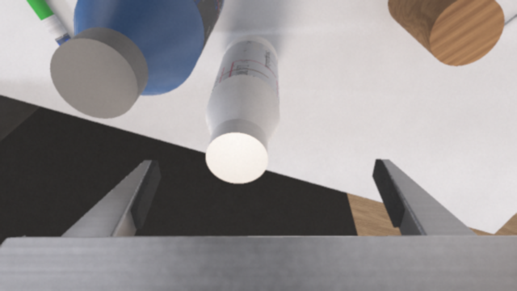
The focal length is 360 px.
Q: Which way should the end effector shift to line up with the bottle located at x=243, y=110, left or right?
A: left
Q: Sideways adjustment for the surface at x=130, y=8 in inches? Just the number. Use signs: + is right.
A: -2.1
Q: How far from the tips of my gripper is the battery in inches? Just the number.
A: 8.9
Q: Before grasping the bottle located at x=130, y=51, does the gripper need to go left? (Y/N)
A: Y
Q: Does the cylinder lie closer than 2 inches to the tips of the claw? (Y/N)
A: N
Q: teleop check: sideways distance from claw to the surface at x=149, y=100 in inches? Just the number. Use signs: + is right.
A: -3.8
Q: What forward advance puts the fingertips level with the bottle located at x=243, y=110 in inches? Just the number.
A: 2.5
Q: Please estimate how far the surface at x=149, y=100 lies ahead of the gripper tips along its pointing axis. (Unit: inches) Just the number.
A: 6.9
